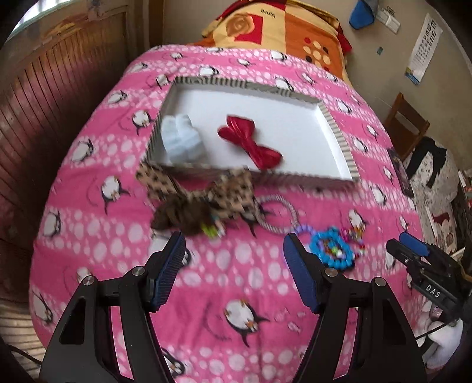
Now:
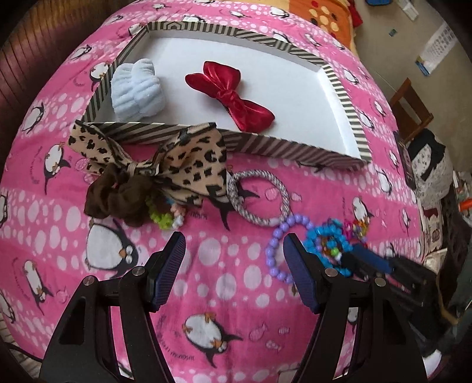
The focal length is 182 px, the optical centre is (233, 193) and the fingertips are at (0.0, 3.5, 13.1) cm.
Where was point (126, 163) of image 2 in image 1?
[184, 193]
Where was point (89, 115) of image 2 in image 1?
[148, 157]
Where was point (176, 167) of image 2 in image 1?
[223, 196]
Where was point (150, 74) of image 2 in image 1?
[192, 128]
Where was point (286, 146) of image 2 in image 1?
[291, 177]
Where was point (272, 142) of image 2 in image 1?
[281, 175]
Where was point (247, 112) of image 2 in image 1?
[262, 155]
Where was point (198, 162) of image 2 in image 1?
[237, 191]
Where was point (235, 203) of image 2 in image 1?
[259, 218]
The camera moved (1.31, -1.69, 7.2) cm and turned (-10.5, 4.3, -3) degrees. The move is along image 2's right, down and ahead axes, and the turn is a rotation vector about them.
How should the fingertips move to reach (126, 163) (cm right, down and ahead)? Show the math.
In image 1: (184, 193)
Lens distortion: too large to triangulate
Estimated depth ~ 11.9 cm
Right of the camera ~ -8.0 cm
Down from the camera ~ -2.2 cm
Offset = (right, down, depth) - fingertips = (-8.0, -2.2, 11.9) - (0.0, 3.5, 13.1) = (-8.0, -5.7, -1.2) cm
Between the fingers? no
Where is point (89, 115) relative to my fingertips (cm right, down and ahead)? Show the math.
In image 1: (148, 157)
Lens distortion: too large to triangulate
Estimated depth ~ 11.7 cm
Right of the camera ~ -13.2 cm
Down from the camera ~ -7.1 cm
Offset = (right, down, depth) - fingertips = (-13.2, -7.1, 11.7) - (0.0, 3.5, 13.1) = (-13.2, -10.6, -1.4) cm
Between the fingers? no
